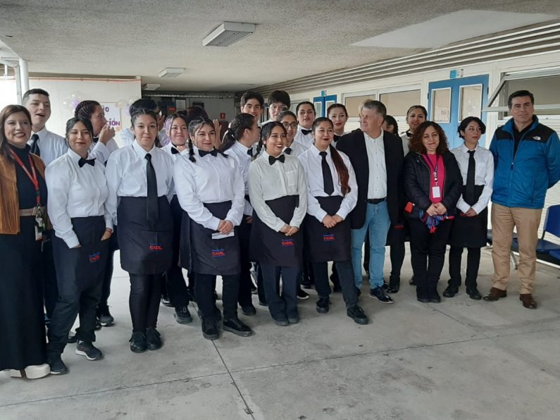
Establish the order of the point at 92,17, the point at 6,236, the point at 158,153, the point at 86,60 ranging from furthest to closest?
1. the point at 86,60
2. the point at 92,17
3. the point at 158,153
4. the point at 6,236

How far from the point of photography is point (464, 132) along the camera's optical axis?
4434 millimetres

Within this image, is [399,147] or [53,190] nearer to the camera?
[53,190]

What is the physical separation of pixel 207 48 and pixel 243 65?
2013 millimetres

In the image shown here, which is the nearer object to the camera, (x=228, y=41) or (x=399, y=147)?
(x=399, y=147)

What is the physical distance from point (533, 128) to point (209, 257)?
2.90m

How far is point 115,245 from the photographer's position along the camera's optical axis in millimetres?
3805

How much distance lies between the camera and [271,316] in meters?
4.14

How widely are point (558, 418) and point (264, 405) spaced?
159 centimetres

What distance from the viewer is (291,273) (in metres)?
3.95

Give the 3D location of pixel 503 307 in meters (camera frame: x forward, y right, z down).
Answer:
(4.34, 1.93, 0.84)

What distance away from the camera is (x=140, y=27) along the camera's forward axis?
229 inches

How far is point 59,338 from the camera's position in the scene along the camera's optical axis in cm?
322

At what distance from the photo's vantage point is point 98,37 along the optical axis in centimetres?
654

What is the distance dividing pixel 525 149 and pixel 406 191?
104cm

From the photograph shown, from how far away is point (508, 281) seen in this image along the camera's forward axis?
16.5 ft

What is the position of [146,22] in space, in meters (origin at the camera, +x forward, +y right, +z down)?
(5.49, -1.43, -2.01)

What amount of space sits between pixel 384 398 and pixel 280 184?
5.45 ft

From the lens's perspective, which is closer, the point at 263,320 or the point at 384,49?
the point at 263,320

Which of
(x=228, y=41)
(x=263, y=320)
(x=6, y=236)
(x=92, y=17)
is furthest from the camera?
(x=228, y=41)

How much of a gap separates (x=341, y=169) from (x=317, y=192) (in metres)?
0.27

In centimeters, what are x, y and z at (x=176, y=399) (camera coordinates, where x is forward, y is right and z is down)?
(291, -59, 108)

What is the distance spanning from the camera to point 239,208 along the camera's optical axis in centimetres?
369
